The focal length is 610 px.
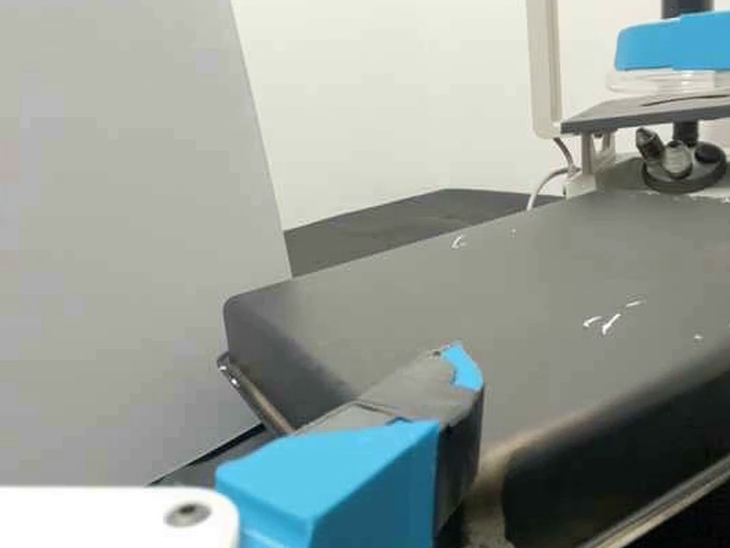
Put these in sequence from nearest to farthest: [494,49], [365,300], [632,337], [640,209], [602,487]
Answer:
1. [602,487]
2. [632,337]
3. [365,300]
4. [640,209]
5. [494,49]

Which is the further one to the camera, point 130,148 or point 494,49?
point 494,49

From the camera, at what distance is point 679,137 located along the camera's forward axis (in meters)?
0.65

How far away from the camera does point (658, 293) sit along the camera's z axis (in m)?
0.31

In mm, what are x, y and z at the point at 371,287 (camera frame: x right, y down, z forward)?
(4, 9, 395)

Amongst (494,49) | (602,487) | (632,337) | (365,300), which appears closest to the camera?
(602,487)

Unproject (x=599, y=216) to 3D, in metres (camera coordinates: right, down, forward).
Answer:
(0.179, -0.044, 0.474)

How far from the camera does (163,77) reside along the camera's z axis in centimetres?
41.9

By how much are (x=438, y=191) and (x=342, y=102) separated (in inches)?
13.11

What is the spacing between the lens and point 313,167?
1.39 m

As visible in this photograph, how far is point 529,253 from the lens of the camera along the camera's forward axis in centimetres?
41.1

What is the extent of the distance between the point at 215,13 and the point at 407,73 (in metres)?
1.11

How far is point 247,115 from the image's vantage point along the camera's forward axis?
45.6 centimetres

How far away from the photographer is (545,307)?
12.62 inches

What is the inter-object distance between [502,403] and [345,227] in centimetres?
110.6

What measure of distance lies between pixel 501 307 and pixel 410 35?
1.28 m

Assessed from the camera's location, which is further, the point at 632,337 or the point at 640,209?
the point at 640,209

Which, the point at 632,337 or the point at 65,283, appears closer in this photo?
the point at 632,337

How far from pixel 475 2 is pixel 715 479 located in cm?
129.8

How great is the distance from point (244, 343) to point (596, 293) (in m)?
0.21

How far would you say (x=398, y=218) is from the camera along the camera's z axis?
4.301 ft

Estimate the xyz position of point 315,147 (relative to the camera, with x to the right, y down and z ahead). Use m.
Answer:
(-0.110, -0.282, 1.386)

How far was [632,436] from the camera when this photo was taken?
0.735ft
